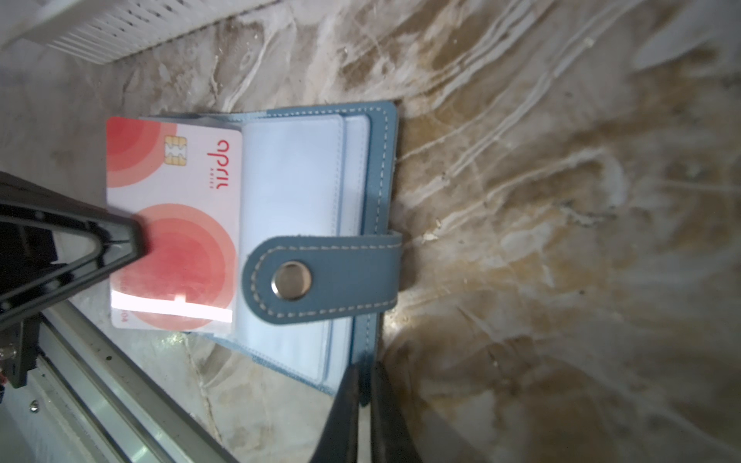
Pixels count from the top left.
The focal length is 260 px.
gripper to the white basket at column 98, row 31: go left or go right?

Left

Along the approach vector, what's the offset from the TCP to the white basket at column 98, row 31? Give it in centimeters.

9.5 centimeters

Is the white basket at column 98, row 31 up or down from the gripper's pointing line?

Up

